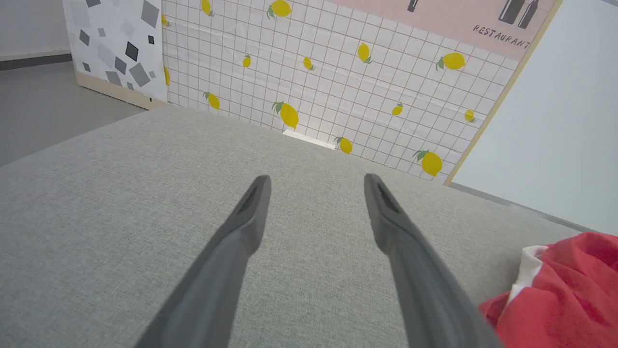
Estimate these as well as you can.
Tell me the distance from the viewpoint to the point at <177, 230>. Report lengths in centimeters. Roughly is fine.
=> 21 cm
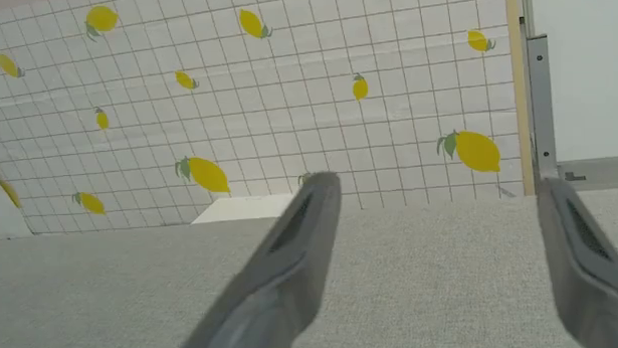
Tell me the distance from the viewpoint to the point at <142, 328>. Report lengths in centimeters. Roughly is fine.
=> 38 cm
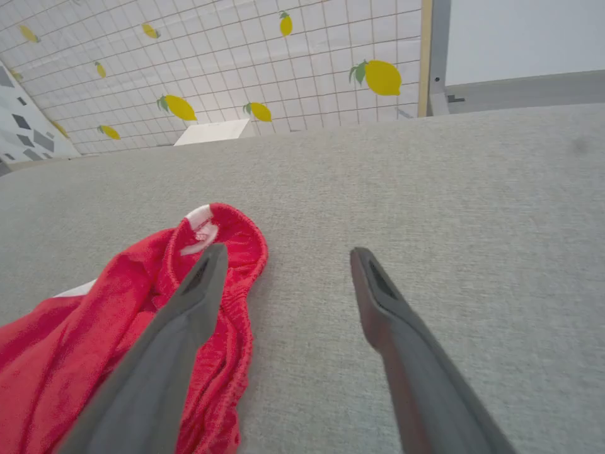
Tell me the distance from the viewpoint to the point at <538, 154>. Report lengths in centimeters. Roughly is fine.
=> 24 cm
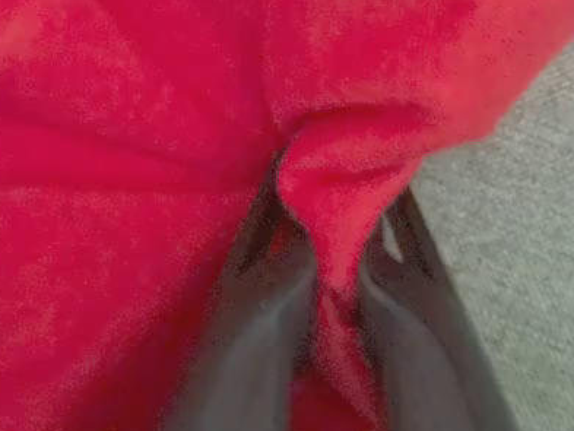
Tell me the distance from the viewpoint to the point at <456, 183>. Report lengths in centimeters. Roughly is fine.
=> 10 cm
